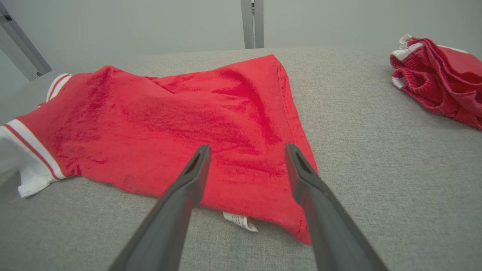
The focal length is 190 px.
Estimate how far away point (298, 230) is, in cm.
14.1
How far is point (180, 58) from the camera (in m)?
0.421
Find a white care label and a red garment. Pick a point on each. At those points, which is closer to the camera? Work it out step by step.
White care label: pixel (241, 220), depth ≈ 15.4 cm
Red garment: pixel (122, 124), depth ≈ 25.2 cm
Comparison: 15.4 < 25.2
Closer: white care label
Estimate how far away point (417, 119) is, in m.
0.223
